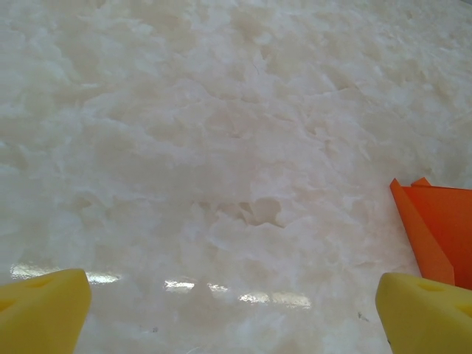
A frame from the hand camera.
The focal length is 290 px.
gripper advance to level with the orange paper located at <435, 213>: 17.2 centimeters
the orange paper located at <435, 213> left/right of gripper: right
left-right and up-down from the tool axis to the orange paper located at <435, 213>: 19.9 centimeters to the right / 8.3 centimeters down
